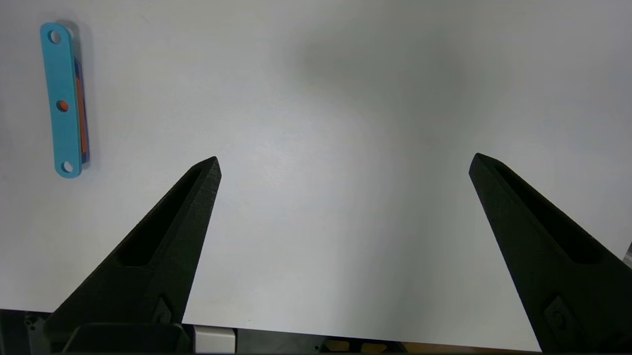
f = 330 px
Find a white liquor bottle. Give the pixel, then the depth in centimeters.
No white liquor bottle in view, so I can't say.
Give the pixel coordinates of a blue strip.
(63, 100)
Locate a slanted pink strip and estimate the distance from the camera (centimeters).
I don't see the slanted pink strip anywhere in the frame.
